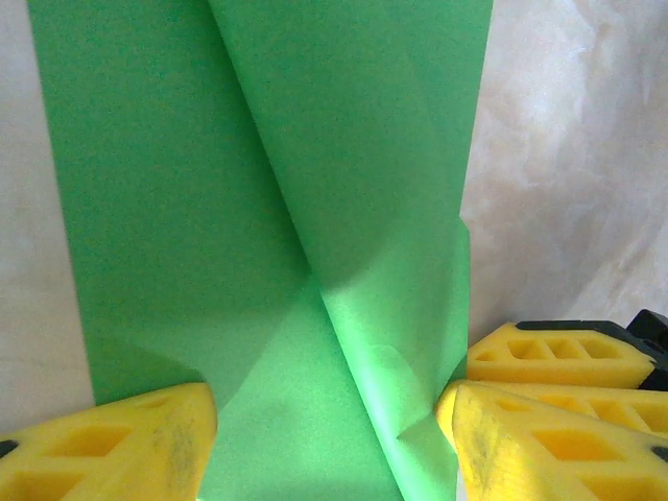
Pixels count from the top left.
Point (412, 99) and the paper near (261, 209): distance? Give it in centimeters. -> 4 centimeters
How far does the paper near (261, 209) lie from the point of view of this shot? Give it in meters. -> 0.09 meters
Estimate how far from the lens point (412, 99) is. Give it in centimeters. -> 9 centimeters
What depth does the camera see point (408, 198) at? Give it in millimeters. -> 100 millimeters
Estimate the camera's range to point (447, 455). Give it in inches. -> 5 inches
